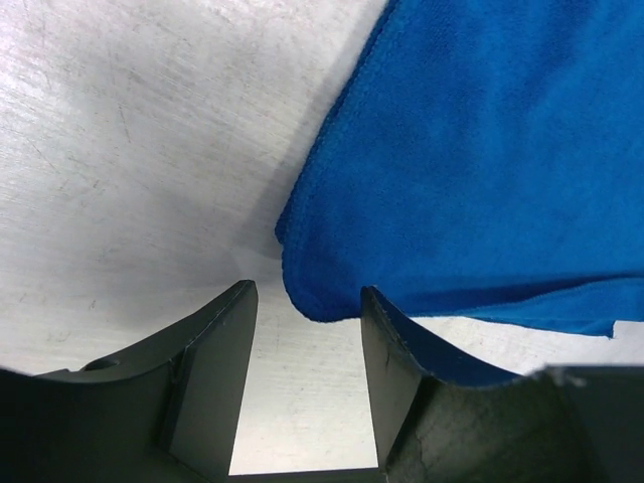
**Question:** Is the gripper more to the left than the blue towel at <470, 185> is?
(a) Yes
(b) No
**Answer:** a

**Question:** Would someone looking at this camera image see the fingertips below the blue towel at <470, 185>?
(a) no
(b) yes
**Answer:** b

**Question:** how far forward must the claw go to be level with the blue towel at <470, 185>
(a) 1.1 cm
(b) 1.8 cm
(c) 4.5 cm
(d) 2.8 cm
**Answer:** c

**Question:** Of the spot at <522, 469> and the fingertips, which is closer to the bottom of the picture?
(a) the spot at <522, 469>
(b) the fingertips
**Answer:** a

